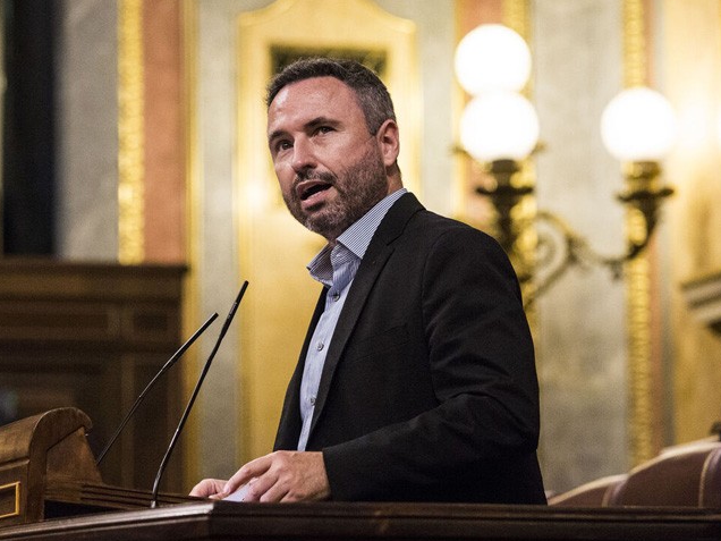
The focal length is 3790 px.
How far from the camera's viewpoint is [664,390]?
45.3 feet

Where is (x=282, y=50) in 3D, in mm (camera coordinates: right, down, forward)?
(-281, -797, 13734)

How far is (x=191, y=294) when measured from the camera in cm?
1337

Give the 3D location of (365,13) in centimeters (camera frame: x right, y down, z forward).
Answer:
(2, -95, 1395)

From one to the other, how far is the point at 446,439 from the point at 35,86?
373 inches

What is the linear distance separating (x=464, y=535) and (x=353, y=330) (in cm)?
83

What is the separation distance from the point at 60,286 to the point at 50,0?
1.87 meters

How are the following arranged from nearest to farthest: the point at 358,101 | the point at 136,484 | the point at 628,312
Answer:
1. the point at 358,101
2. the point at 136,484
3. the point at 628,312

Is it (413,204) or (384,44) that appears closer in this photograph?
(413,204)

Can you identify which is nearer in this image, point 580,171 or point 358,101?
point 358,101

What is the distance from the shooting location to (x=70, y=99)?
533 inches

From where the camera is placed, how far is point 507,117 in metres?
11.7

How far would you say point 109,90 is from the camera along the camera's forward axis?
531 inches

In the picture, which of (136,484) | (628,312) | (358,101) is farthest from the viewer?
(628,312)

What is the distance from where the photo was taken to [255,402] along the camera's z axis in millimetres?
13402

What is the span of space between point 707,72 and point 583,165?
102cm

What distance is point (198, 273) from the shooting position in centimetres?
1343

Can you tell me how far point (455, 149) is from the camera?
12426mm

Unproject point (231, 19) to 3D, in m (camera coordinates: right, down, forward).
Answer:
(-0.46, -0.91, 13.69)

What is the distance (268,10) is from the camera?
13.7 m

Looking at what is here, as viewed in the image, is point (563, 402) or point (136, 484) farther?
point (563, 402)

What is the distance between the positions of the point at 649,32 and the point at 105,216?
7.13ft

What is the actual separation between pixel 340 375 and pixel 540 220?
28.8 ft
